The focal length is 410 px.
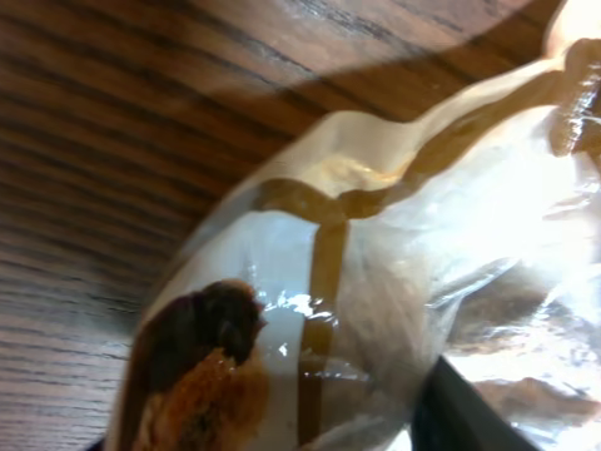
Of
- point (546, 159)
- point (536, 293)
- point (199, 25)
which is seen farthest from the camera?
point (536, 293)

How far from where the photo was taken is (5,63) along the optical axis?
62mm

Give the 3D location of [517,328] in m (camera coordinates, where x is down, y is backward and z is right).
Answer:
(0.028, -0.110, 0.059)

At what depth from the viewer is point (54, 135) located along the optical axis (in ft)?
0.23

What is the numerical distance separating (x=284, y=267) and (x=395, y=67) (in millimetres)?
43

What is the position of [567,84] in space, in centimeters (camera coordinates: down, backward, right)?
(-2.9, -8.2, 5.5)

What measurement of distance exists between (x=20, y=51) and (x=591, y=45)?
103mm

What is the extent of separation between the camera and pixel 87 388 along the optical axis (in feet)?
0.31

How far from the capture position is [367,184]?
0.265 ft

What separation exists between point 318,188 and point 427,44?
34mm

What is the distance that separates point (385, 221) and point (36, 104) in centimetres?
6.5

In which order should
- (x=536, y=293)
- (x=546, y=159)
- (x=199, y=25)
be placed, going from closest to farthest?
(x=199, y=25), (x=546, y=159), (x=536, y=293)

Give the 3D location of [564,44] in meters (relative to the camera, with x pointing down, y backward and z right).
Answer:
(-0.036, -0.080, 0.053)

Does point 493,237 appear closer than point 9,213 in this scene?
No

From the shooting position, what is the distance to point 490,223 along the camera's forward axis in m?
0.09

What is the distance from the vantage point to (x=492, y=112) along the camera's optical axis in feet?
0.27

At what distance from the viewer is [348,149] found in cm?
8.0

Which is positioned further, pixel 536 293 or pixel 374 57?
pixel 536 293

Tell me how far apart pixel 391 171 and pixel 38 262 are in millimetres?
71

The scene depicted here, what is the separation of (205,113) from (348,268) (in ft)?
0.13

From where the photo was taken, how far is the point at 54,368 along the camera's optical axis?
0.09 metres

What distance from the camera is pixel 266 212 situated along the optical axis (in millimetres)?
78

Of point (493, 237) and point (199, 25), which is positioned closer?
point (199, 25)
